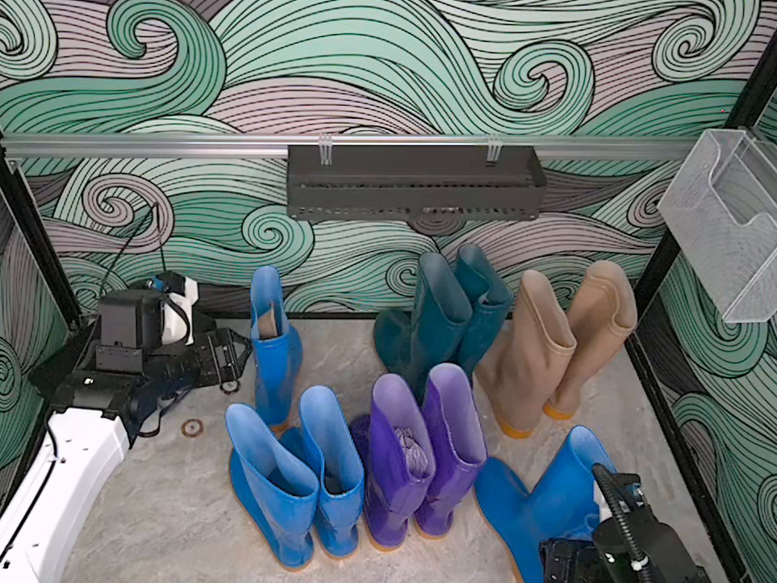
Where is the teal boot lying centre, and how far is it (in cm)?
(488, 306), 89.0 cm
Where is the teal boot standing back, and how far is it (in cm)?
(415, 340), 98.7 cm
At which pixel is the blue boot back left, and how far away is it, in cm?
(277, 497), 69.4 cm
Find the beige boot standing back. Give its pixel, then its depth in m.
(518, 373), 0.957 m
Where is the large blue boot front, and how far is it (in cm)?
(340, 497), 67.8 cm
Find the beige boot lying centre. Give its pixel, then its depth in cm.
(606, 306), 91.8 cm
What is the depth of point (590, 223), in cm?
112.1
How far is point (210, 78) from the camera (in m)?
0.906
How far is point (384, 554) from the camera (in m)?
0.902
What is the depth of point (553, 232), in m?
1.120
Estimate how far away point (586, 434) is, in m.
0.725
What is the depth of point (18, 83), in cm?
91.3
